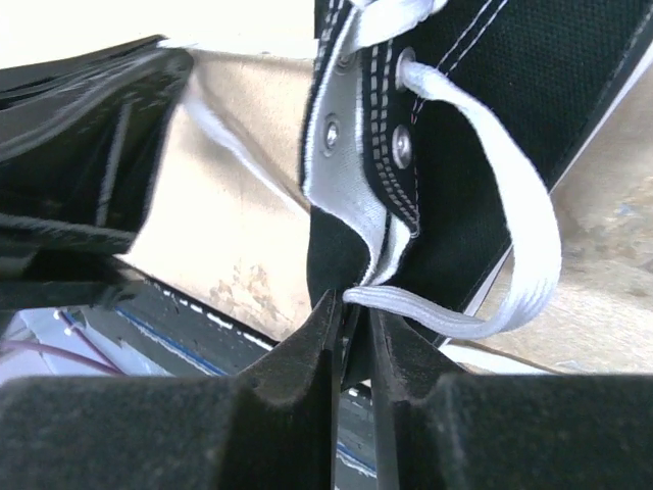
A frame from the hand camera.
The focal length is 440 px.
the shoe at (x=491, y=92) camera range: 112 millimetres
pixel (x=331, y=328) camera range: 107 millimetres
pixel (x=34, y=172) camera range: 149 millimetres
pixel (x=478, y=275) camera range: 134 millimetres
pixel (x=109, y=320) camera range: 458 millimetres
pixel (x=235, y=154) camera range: 214 millimetres
